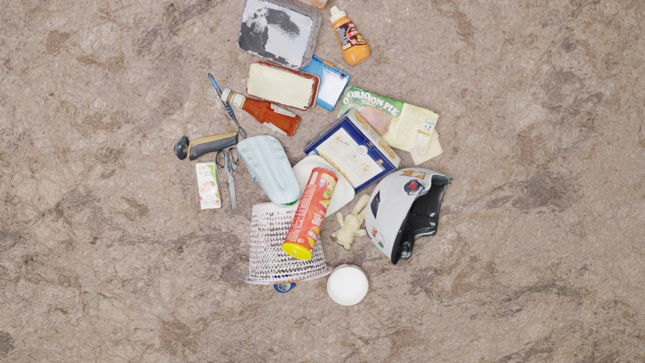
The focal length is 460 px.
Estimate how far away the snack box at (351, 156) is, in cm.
115.6
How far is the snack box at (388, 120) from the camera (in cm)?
116.8
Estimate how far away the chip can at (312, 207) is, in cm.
108.4
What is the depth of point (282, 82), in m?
1.09
